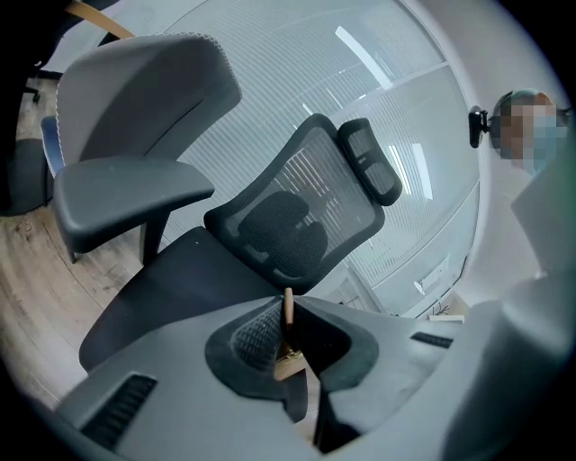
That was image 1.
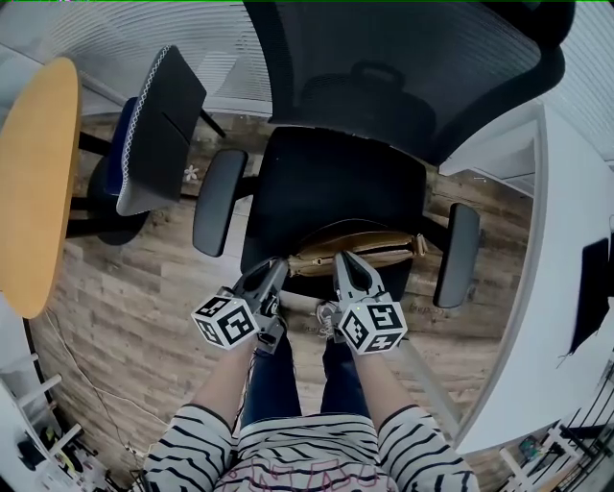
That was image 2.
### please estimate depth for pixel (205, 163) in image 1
Looks like 0.510 metres.

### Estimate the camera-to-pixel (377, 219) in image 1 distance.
Depth: 0.538 metres.

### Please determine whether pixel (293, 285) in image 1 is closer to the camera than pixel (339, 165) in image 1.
No.

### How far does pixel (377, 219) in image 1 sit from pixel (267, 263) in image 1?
0.504 metres

